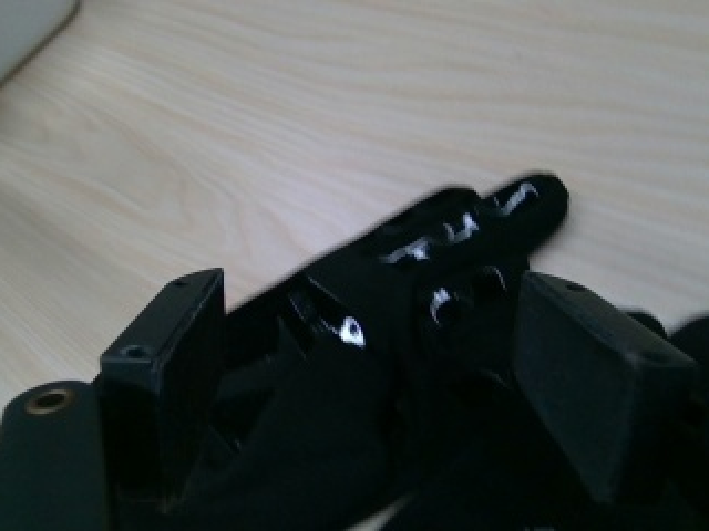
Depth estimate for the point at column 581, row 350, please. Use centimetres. 8.0 centimetres
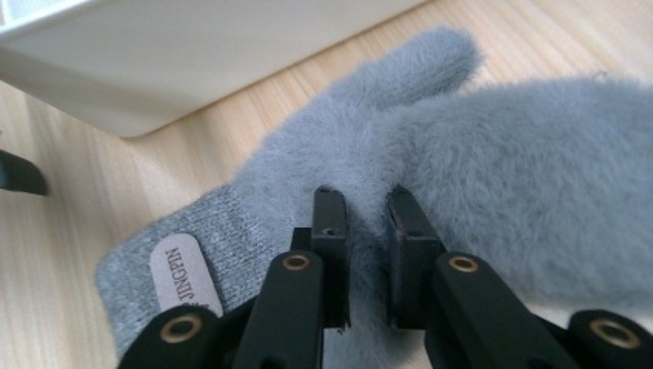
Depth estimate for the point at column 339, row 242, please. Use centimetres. 7.3 centimetres
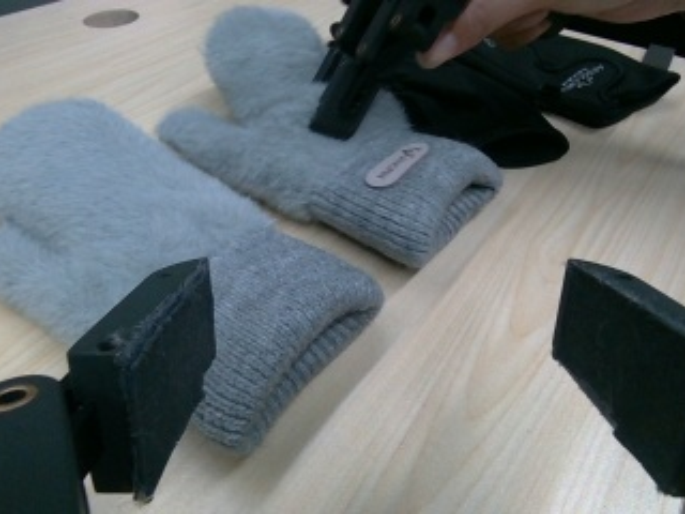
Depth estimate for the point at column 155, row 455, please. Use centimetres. 7.2 centimetres
